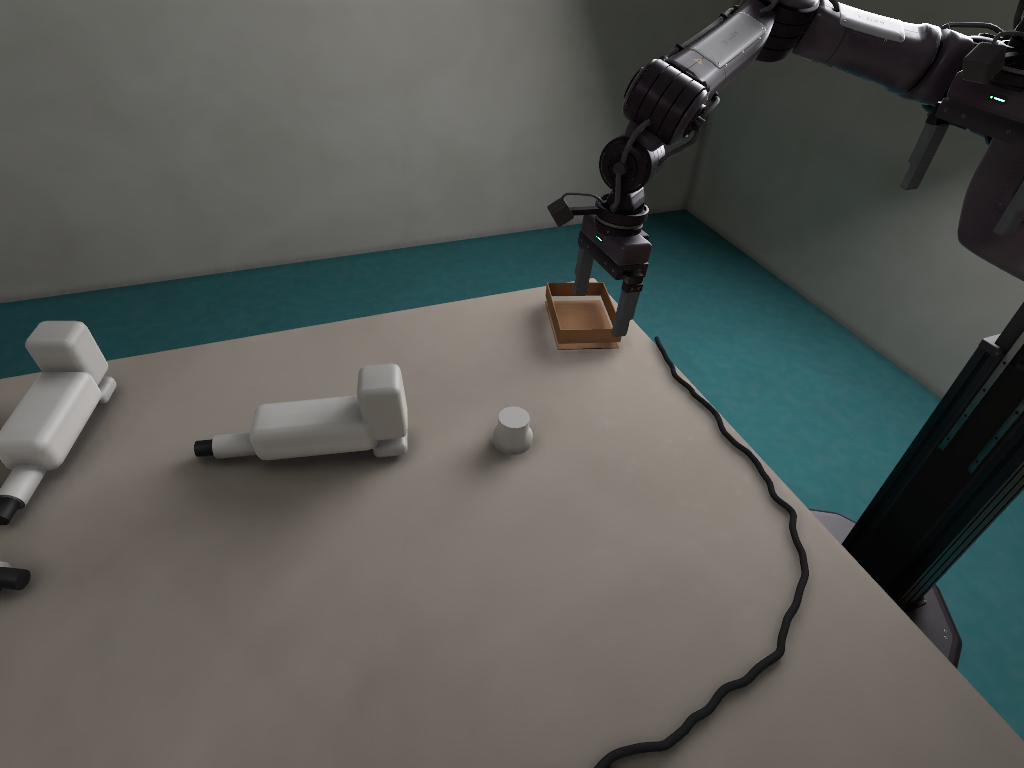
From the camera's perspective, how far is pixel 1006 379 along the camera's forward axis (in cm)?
100.4

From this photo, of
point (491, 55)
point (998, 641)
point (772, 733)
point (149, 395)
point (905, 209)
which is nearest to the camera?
point (772, 733)

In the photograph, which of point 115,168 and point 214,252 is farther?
point 214,252

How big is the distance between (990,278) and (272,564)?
8.010 feet

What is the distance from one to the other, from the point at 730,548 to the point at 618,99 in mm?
2658

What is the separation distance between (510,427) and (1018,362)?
0.837 meters

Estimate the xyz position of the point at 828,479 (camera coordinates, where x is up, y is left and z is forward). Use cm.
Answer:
(-31.7, -105.0, 199.8)

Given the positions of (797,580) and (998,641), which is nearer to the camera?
(797,580)

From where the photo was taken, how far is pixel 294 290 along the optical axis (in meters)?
2.694

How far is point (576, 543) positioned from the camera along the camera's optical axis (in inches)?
34.82

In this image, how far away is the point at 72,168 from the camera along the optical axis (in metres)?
2.307

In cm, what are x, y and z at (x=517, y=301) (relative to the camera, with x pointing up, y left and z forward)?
(18.7, -1.2, 136.7)

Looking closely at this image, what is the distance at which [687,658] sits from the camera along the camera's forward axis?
2.502 ft

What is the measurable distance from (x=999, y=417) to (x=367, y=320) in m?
1.183

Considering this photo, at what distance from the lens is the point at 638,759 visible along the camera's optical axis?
67.3 centimetres

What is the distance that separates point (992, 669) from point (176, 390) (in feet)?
6.614

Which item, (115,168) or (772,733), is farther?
(115,168)

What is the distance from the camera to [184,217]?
2.566 meters

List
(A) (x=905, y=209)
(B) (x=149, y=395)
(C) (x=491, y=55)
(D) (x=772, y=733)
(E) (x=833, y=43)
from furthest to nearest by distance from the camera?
1. (C) (x=491, y=55)
2. (A) (x=905, y=209)
3. (B) (x=149, y=395)
4. (E) (x=833, y=43)
5. (D) (x=772, y=733)

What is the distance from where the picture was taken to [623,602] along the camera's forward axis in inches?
32.16

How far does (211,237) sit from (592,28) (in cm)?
193.8

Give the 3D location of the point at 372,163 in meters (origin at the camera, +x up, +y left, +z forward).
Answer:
(0.995, 0.630, 2.718)

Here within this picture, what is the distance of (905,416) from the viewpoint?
2.257 metres
